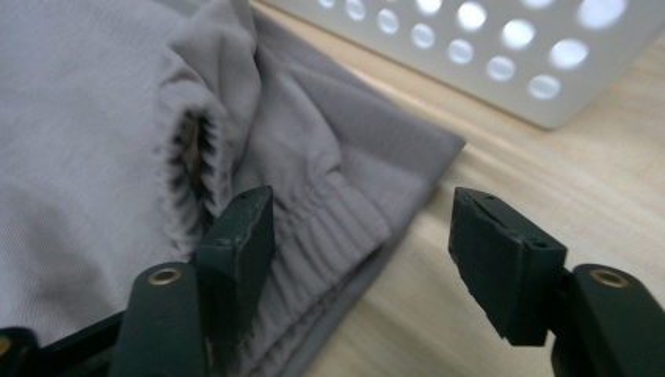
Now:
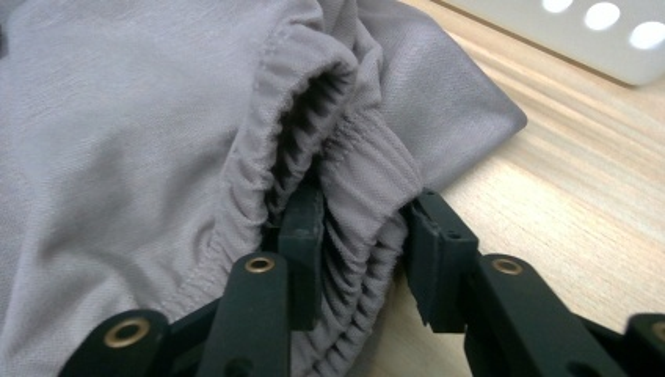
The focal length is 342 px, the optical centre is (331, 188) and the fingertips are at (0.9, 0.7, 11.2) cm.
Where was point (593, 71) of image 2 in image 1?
[509, 114]
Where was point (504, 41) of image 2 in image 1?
[426, 85]
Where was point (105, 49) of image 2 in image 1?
[45, 112]
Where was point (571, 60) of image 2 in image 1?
[488, 104]
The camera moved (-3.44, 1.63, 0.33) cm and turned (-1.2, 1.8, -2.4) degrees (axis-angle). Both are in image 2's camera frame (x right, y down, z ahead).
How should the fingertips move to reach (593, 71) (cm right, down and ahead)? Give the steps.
Match in image 1: (509, 114)
Lens distortion: small
Corrected for the turn = (509, 114) rotated by (1.2, -1.8, 2.4) degrees = (499, 115)
Parallax in x = 499 - 593 = -94 px
Pixels from centre = 499 - 331 = 168 px
Depth = (focal length * move right - pixels from centre * move ahead) / parallax = (342 * (-3.44) - 168 * 0.33) / (-94) = (-1176.48 - 55.44) / (-94) = -1231.92 / (-94) = 13.1 cm
Right of the camera = (x - centre x) * depth / focal length = (593 - 331) * 13.1 / 342 = 10.0 cm
Down from the camera = (y - centre y) * depth / focal length = (71 - 188) * 13.1 / 342 = -4.5 cm
From the fingertips = (right, down, depth) - fingertips = (10.0, -4.5, 13.1) - (0.9, 0.7, 11.2) = (9.1, -5.2, 1.9) cm
Would closing now pinch that exact spot? no
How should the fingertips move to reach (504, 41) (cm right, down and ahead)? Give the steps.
Match in image 1: (426, 85)
Lens distortion: small
Corrected for the turn = (426, 85) rotated by (1.2, -1.8, 2.4) degrees = (419, 82)
Parallax in x = 419 - 504 = -85 px
Pixels from centre = 419 - 331 = 88 px
Depth = (focal length * move right - pixels from centre * move ahead) / parallax = (342 * (-3.44) - 88 * 0.33) / (-85) = (-1176.48 - 29.04) / (-85) = -1205.52 / (-85) = 14.2 cm
Right of the camera = (x - centre x) * depth / focal length = (504 - 331) * 14.2 / 342 = 7.2 cm
Down from the camera = (y - centre y) * depth / focal length = (41 - 188) * 14.2 / 342 = -6.1 cm
From the fingertips = (right, down, depth) - fingertips = (7.2, -6.1, 14.2) - (0.9, 0.7, 11.2) = (6.3, -6.8, 3.0) cm
Would closing now pinch that exact spot? no
